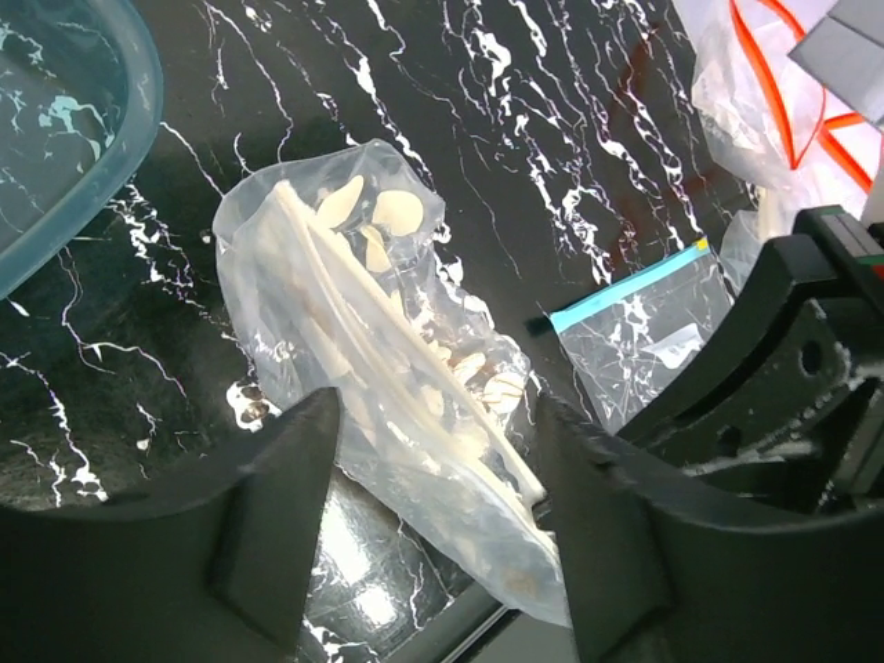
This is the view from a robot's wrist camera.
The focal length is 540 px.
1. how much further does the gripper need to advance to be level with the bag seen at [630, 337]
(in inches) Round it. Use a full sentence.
The approach-axis offset between the TCP and the bag seen at [630, 337] is 9 in.
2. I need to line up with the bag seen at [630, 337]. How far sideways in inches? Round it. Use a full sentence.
Measured left/right from the fingertips, the bag seen at [630, 337] sits 6 in right.
